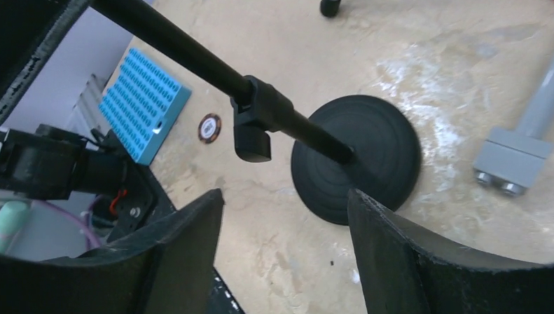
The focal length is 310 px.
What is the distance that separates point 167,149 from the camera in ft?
1.434

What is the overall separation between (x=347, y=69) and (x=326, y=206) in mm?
135

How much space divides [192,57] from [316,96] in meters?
0.201

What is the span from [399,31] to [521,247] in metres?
0.197

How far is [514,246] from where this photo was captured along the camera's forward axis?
0.190 meters

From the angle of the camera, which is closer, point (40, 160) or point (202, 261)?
point (202, 261)

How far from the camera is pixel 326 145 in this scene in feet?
0.718

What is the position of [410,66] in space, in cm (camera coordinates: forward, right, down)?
(25.8, 11.5, -7.8)

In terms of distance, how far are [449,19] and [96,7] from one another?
26.0 cm

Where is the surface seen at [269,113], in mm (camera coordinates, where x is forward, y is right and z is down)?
(154, -3, -22)

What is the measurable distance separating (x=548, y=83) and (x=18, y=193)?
0.504m

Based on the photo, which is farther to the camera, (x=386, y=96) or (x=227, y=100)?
(x=227, y=100)

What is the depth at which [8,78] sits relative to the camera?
9.4 cm

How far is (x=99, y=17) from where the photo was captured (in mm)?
586

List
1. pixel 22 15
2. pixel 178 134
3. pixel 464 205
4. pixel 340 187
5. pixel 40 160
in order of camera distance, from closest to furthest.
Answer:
pixel 22 15, pixel 464 205, pixel 340 187, pixel 40 160, pixel 178 134

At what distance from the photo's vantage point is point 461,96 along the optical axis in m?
0.229

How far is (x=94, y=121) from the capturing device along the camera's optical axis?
58.9 centimetres

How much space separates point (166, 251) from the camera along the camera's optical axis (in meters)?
0.082

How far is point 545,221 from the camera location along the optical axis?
184 millimetres

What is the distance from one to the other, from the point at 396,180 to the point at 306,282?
12.1 cm

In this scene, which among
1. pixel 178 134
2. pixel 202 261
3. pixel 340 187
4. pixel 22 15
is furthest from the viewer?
pixel 178 134

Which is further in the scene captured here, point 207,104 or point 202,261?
point 207,104

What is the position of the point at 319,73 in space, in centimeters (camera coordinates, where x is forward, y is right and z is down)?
(31.3, 4.4, -8.6)
